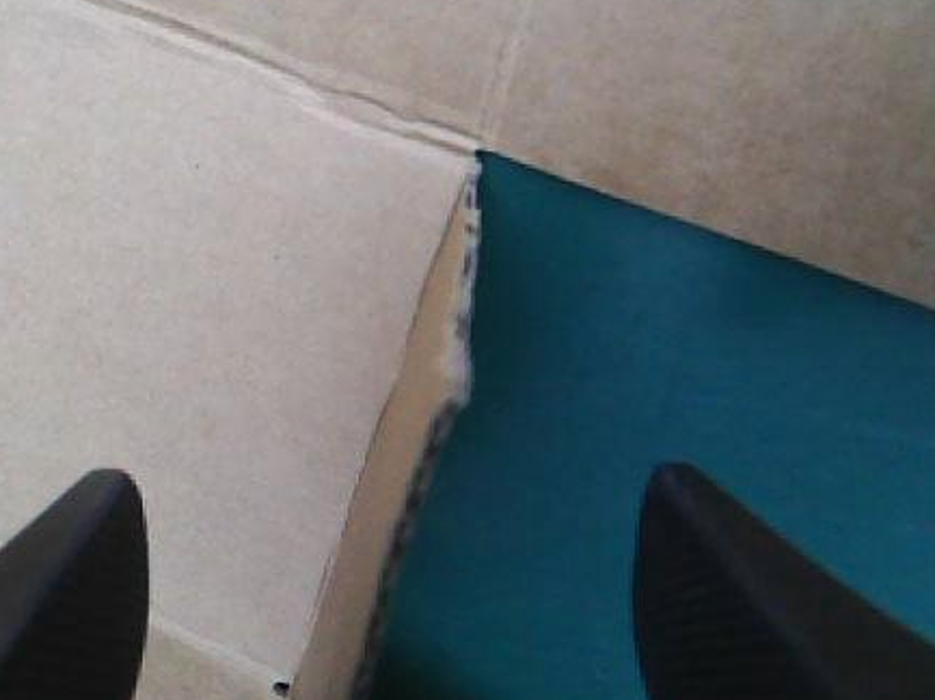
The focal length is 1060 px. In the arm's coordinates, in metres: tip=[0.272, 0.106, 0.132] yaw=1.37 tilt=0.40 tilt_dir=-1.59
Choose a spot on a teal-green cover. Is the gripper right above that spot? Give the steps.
Teal-green cover: at (886, 431)
Spot straight below the gripper: (511, 333)
Offset right in the image ~ 0.055 m
Offset up in the image ~ -0.004 m
Image right, in the arm's axes = (cos(yaw), sin(yaw)) = (cos(1.37), sin(1.37)) = (0.199, 0.980)
Image up, in the arm's axes = (-sin(yaw), cos(yaw)) = (-0.980, 0.199)
Move = offset right * image right + offset up * image up = 0.055 * (0.199, 0.980) + (-0.004) * (-0.980, 0.199) = (0.015, 0.053) m
Goal = tip + move = (0.272, 0.106) + (0.015, 0.053) = (0.287, 0.159) m
Length of the move = sqrt(0.015**2 + 0.053**2) = 0.055 m
Lined up (within 0.02 m)? 0.055 >= 0.02, so no
